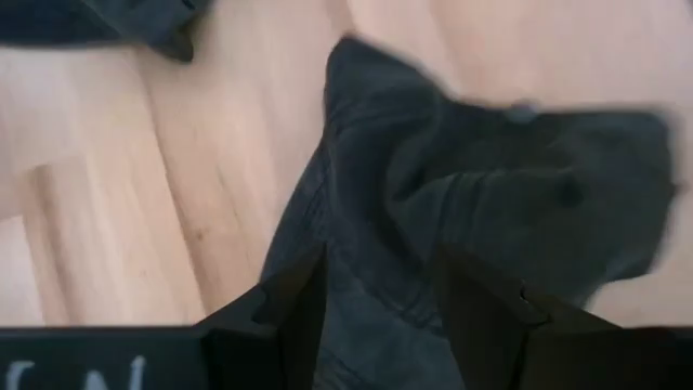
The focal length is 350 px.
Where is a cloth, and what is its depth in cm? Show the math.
Location: (527, 187)
Edges: (289, 202), (605, 281)
Apparent span = sqrt((605 - 289)^2 + (281 - 202)^2) = 326 px
True span: about 17.7 cm
Distance = focal length * true span / apparent span = 350 * 17.7 / 326 = 19.0 cm
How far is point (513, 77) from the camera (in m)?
0.207
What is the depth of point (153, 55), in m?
0.222
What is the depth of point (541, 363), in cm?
5.5
